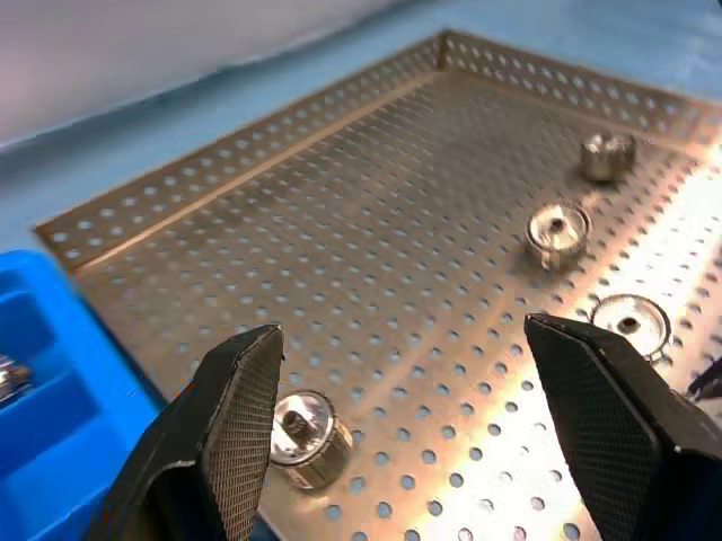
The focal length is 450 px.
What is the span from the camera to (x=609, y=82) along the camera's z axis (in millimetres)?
354

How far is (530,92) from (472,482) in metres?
0.34

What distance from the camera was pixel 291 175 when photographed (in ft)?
1.09

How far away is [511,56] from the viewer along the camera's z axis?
1.287 ft

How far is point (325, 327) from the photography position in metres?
0.25

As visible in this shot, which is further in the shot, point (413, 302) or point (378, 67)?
point (378, 67)

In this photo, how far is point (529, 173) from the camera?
0.32 m

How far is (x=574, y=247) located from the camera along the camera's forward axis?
0.867 feet

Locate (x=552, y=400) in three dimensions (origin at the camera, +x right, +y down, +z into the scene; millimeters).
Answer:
(41, 27, 95)

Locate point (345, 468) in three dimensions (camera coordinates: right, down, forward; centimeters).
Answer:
(-0.7, 8.7, 19.8)

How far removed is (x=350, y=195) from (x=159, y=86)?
26.2 cm

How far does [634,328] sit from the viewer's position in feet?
0.73

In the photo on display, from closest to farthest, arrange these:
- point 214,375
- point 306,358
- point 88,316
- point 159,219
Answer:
1. point 214,375
2. point 88,316
3. point 306,358
4. point 159,219

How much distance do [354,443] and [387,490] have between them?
0.03 m

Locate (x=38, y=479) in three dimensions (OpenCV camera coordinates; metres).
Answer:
(-0.140, 0.089, 0.191)

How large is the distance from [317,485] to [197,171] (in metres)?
0.24

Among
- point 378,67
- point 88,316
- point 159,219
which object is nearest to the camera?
point 88,316

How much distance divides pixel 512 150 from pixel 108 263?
29.8 cm

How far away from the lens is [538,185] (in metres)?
0.31

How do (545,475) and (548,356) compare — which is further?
(545,475)

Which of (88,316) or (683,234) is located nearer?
(88,316)

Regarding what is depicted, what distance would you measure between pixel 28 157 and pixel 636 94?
49.4cm

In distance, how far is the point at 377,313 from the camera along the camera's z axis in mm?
252
